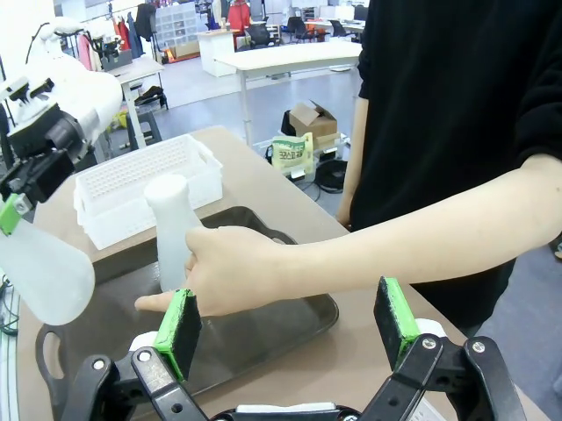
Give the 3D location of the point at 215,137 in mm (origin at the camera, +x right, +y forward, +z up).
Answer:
(-187, 865, 229)

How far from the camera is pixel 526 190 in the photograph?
0.21 m

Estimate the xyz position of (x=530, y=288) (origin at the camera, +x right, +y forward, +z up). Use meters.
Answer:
(1.374, 1.345, -0.385)

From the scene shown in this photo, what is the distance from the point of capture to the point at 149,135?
2.74 meters

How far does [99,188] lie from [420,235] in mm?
672

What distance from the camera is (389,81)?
1.347ft

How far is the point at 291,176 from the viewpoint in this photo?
7.247 ft

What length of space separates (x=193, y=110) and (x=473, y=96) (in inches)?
150.59

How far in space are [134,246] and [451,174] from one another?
0.49 m

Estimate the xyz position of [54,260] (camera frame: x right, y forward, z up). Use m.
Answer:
(-0.241, 0.275, -0.044)

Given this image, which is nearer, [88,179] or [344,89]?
[88,179]

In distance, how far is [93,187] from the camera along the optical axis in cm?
63.5

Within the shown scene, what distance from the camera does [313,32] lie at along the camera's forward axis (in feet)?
20.15

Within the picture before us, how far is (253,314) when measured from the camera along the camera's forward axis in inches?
16.08

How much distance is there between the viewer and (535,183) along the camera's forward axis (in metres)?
0.21

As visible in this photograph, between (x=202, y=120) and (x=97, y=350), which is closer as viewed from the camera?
(x=97, y=350)

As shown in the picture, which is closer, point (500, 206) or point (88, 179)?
point (500, 206)

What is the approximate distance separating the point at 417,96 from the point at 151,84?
177.09 inches

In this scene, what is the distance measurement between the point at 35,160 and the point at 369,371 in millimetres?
447

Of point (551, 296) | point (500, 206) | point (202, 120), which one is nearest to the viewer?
point (500, 206)

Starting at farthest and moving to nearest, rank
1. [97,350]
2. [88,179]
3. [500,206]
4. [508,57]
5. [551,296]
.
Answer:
[551,296]
[88,179]
[97,350]
[508,57]
[500,206]

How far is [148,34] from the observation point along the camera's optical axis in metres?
3.33

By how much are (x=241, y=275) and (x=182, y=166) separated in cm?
54.8
